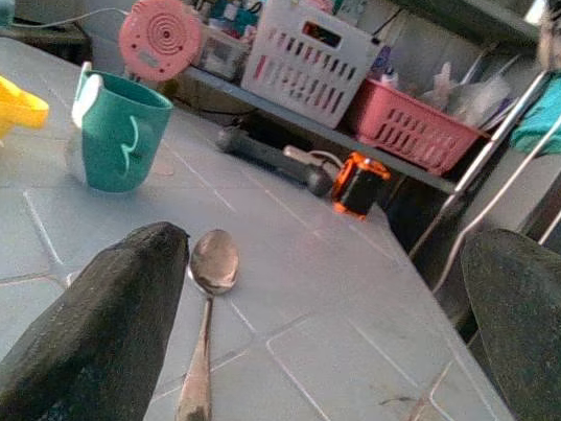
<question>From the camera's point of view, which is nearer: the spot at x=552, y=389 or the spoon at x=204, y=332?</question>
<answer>the spot at x=552, y=389</answer>
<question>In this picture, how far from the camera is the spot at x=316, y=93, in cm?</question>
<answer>Roughly 84.3 cm.</answer>
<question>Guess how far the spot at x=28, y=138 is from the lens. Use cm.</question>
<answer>Looks like 42.8 cm.</answer>
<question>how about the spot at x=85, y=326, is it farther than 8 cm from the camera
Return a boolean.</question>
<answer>False</answer>
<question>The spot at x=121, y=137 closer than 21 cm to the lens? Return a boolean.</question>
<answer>False</answer>
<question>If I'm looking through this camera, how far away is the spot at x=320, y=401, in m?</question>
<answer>It's 0.271 m away.</answer>
